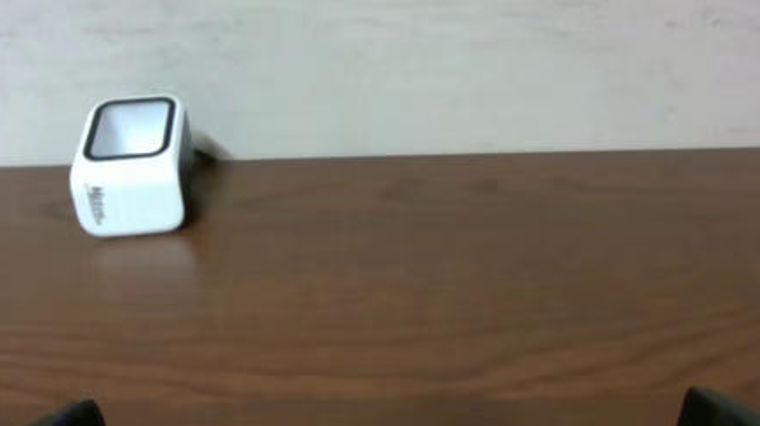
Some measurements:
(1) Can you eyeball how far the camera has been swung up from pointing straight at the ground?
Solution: approximately 61 degrees
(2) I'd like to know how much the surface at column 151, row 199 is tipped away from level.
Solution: approximately 88 degrees
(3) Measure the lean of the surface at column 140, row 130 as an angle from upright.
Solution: approximately 67 degrees
